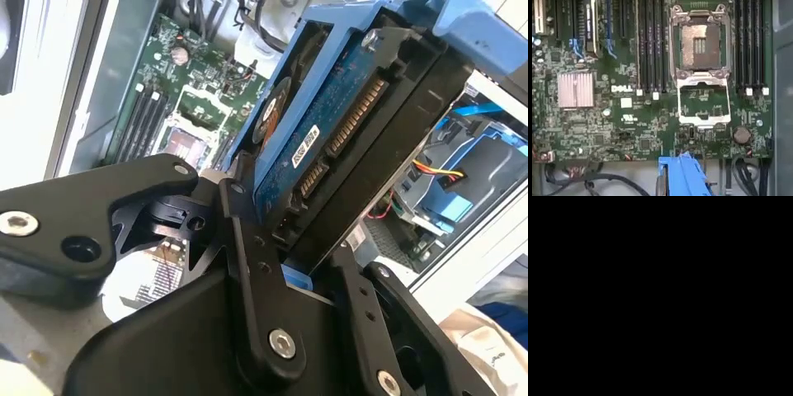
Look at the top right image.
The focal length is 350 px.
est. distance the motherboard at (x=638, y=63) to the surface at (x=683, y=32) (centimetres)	7
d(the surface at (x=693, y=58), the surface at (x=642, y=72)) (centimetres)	7
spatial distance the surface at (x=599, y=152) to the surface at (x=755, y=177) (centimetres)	21
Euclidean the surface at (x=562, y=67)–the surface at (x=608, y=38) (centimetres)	7
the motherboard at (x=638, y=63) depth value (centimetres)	45
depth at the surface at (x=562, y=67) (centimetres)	45
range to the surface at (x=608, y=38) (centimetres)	44
